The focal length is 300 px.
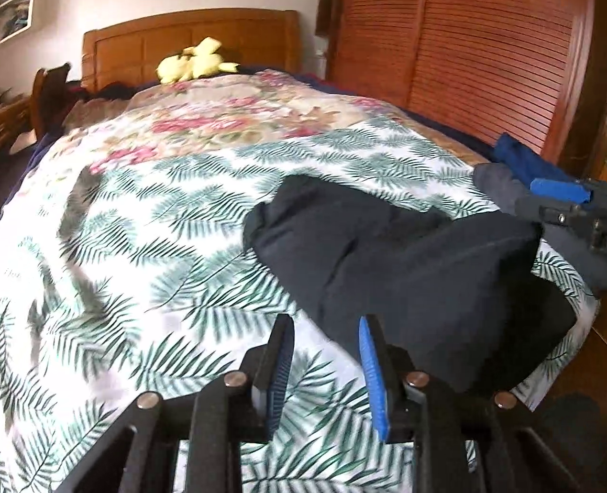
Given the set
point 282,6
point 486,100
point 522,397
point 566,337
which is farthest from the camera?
point 282,6

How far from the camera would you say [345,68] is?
4.861 feet

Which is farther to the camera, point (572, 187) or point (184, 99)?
point (184, 99)

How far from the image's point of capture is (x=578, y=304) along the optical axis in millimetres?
301

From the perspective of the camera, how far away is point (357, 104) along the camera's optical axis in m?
0.95

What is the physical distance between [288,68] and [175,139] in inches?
53.53

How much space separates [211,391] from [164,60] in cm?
183.4

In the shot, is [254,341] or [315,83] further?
[315,83]

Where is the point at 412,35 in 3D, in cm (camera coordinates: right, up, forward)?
(44.9, 92.1, 96.6)

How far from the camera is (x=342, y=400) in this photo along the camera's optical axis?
0.746 ft

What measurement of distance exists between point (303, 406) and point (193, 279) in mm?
207

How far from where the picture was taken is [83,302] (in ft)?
0.93

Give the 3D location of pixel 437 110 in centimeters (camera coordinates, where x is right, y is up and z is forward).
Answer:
(52.2, 54.5, 99.4)

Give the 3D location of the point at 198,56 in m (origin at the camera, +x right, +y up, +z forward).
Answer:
(-0.635, 1.100, 1.375)

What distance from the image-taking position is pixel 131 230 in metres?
0.43

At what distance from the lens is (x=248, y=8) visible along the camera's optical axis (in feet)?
4.72

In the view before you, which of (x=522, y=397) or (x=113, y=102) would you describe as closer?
(x=522, y=397)

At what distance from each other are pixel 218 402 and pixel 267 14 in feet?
7.09

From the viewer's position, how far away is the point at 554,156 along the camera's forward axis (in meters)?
0.61

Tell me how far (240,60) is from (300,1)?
2.156ft

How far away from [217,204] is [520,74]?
961 millimetres

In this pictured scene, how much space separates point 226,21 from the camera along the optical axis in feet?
4.67

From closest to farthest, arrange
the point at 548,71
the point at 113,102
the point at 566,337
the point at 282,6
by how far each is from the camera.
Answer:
1. the point at 566,337
2. the point at 548,71
3. the point at 113,102
4. the point at 282,6
